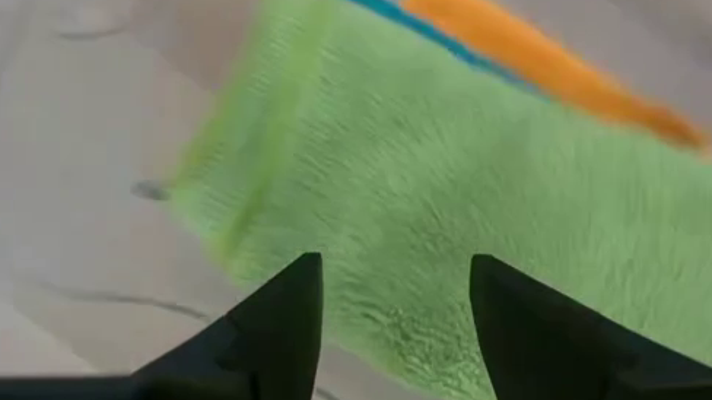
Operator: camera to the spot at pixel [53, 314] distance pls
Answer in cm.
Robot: Roughly 22.8 centimetres from the viewpoint.
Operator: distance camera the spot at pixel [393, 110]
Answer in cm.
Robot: Somewhere near 14.1 centimetres.
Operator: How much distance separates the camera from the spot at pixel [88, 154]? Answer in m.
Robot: I'd say 0.216 metres.
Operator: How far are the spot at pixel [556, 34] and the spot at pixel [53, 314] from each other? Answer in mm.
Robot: ~260 millimetres
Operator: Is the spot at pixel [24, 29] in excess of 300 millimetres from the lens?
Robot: no
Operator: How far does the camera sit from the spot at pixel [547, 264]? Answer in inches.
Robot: The depth is 5.8 inches.
